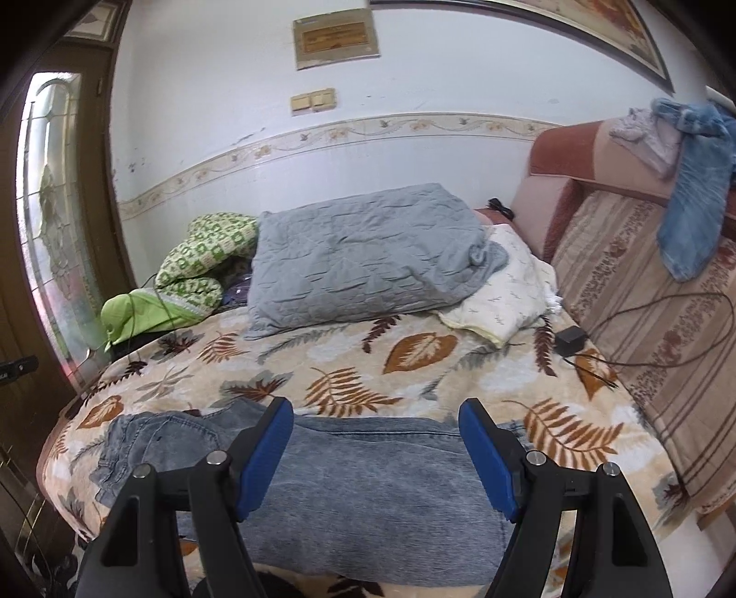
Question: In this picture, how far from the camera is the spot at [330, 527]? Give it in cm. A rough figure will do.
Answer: 23 centimetres

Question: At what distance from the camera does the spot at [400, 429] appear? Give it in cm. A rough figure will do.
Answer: 35 centimetres

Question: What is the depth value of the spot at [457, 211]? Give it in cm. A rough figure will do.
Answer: 70 centimetres

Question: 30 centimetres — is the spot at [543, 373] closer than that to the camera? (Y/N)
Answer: N

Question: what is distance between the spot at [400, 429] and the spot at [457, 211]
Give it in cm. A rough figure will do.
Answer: 59 centimetres

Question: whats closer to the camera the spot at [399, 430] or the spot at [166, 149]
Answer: The spot at [399, 430]

